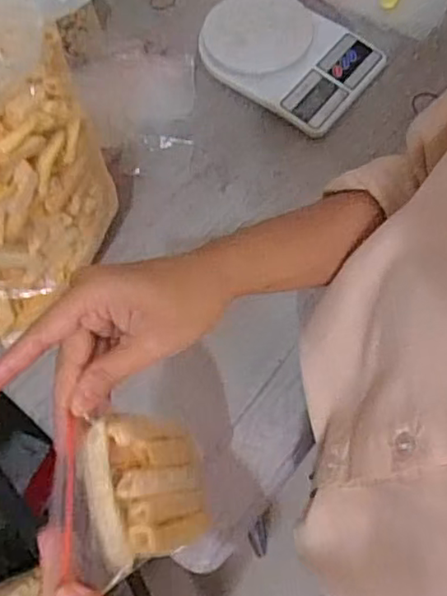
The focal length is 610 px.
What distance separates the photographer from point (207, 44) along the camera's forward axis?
2.347 ft

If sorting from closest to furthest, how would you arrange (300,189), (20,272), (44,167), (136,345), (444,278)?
1. (444,278)
2. (136,345)
3. (44,167)
4. (20,272)
5. (300,189)

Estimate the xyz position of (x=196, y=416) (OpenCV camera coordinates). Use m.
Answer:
(-0.023, 0.107, 0.572)

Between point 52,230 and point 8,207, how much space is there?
56 mm

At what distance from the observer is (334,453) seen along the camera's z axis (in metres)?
0.365

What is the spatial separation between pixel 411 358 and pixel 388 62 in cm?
53.7

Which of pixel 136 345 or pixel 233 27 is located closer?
pixel 136 345

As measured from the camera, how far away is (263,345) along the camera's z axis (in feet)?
1.923

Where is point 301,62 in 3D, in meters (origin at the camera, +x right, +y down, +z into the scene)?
(0.094, -0.284, 0.705)

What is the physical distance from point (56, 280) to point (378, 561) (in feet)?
1.256

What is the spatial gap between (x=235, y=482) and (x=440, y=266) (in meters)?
0.339

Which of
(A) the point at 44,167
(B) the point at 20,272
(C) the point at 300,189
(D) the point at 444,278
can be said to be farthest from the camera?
(C) the point at 300,189

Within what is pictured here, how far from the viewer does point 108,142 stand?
688mm

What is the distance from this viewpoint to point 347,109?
2.261 feet

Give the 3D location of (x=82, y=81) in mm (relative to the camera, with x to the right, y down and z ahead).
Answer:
(-159, -248, 698)

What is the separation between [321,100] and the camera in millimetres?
692

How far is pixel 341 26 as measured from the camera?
2.374ft

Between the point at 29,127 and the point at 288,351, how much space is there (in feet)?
0.982

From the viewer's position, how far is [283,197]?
67.6 cm

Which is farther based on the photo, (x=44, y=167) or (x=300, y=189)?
(x=300, y=189)

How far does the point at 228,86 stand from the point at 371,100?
17.2 centimetres

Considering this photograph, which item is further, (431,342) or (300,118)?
(300,118)

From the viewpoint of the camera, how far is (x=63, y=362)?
31.6 cm
